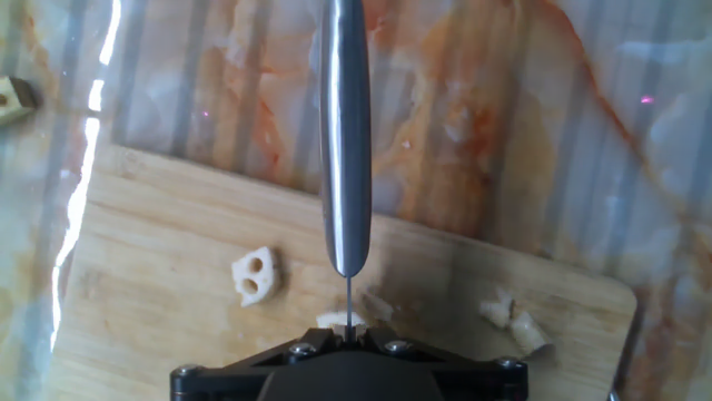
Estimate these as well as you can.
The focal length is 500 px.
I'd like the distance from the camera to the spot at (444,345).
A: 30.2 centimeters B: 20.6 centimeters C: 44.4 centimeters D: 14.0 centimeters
A
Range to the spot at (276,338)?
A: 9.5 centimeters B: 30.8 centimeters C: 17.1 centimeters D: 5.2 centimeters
B
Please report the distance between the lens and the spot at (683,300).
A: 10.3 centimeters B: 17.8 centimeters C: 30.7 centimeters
C
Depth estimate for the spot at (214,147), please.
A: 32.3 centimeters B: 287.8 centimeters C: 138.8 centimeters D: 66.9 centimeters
A
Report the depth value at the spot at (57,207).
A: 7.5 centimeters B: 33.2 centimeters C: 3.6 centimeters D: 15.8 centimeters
B
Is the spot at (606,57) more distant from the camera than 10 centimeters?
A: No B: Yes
B
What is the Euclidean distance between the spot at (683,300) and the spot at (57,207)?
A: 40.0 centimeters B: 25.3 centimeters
A
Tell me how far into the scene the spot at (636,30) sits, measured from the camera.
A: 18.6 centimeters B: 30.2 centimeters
B
